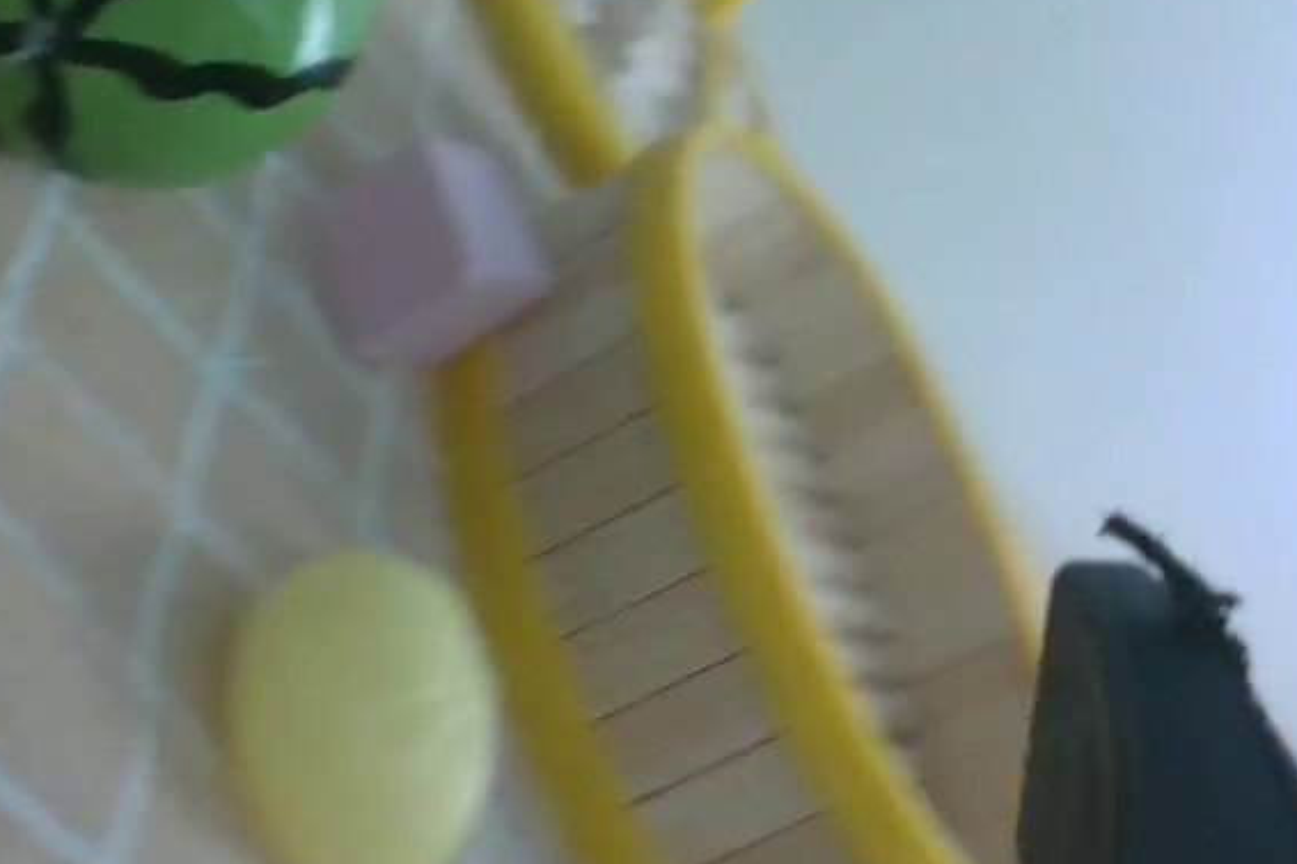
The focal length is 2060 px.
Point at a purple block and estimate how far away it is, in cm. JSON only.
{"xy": [436, 269], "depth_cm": 43.2}
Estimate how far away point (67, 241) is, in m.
0.35
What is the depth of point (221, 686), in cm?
32.7
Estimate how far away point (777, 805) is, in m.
0.42
